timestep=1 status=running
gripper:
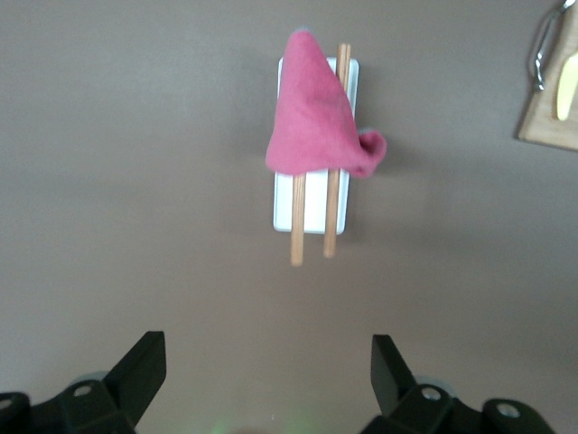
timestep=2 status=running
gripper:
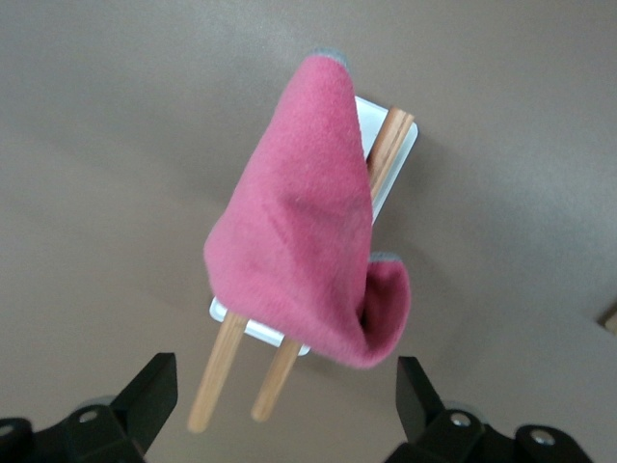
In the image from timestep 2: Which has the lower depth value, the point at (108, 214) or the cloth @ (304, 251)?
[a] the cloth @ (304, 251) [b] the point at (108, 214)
[a]
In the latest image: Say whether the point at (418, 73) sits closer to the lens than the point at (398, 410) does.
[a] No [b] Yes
[a]
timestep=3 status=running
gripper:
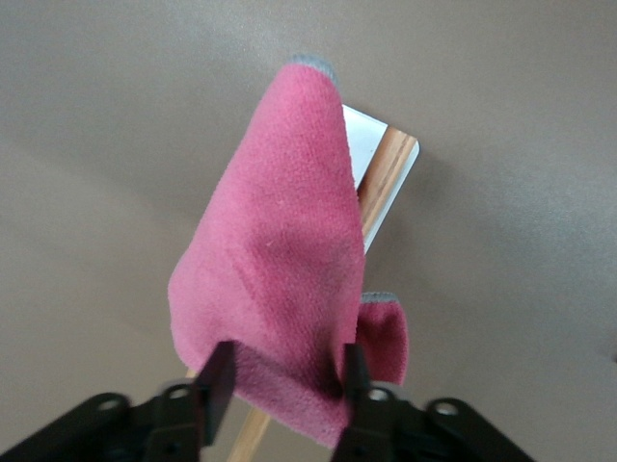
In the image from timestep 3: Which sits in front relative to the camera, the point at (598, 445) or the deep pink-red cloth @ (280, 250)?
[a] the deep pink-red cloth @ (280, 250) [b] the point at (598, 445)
[a]
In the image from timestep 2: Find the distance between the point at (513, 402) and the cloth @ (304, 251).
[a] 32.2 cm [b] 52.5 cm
[a]
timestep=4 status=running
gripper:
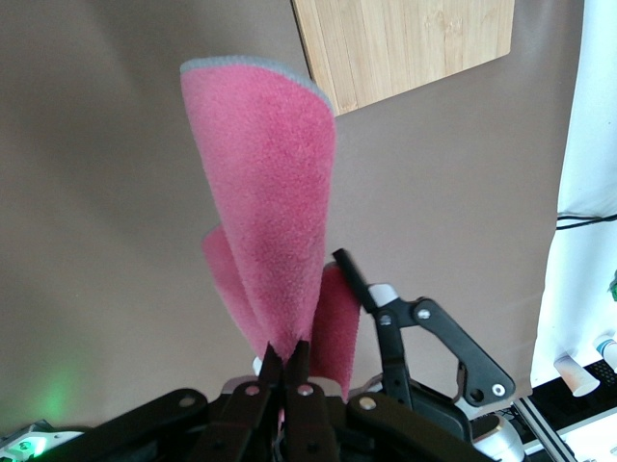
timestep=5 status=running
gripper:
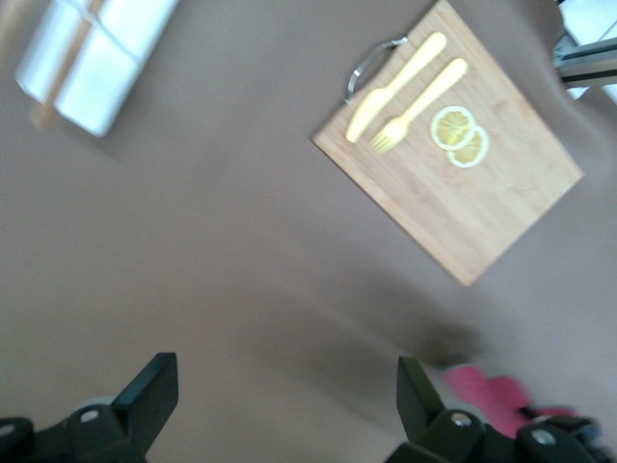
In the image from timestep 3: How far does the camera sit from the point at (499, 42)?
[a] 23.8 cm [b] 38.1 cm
[a]
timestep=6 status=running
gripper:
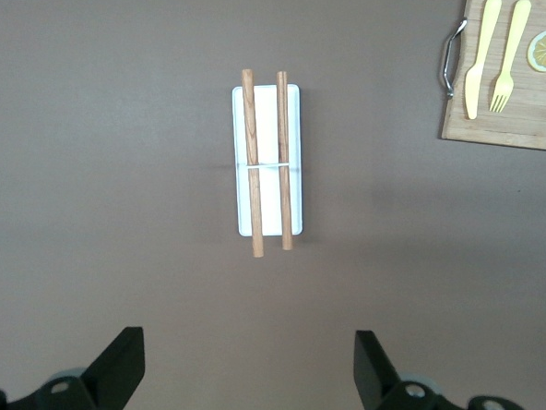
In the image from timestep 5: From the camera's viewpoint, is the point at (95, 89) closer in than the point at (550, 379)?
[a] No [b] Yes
[b]
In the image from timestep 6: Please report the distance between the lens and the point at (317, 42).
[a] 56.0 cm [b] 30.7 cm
[a]
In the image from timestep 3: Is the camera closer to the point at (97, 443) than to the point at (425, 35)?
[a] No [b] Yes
[b]
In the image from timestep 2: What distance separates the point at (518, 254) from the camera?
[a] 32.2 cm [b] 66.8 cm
[a]
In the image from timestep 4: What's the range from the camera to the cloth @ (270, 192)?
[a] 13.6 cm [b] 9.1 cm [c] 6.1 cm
[a]
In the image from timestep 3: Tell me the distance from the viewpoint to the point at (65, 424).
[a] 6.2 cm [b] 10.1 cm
[b]
